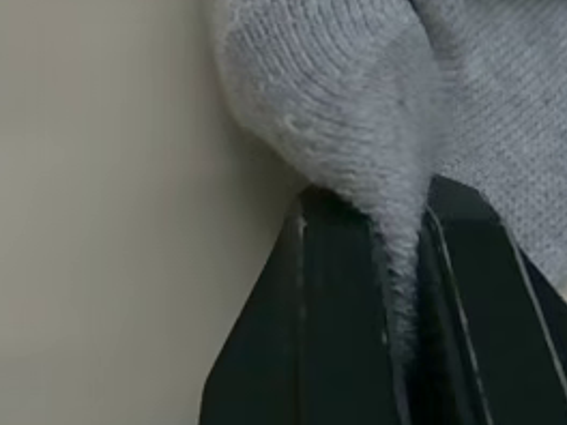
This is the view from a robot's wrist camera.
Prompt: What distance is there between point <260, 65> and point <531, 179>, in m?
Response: 0.038 metres

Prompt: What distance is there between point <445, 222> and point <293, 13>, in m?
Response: 0.024 metres

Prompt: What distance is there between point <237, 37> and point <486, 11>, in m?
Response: 0.038 metres

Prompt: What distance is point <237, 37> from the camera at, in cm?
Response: Estimated at 8.0 centimetres.

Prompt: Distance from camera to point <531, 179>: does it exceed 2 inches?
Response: Yes.

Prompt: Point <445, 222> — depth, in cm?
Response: I'd estimate 7.3 centimetres.

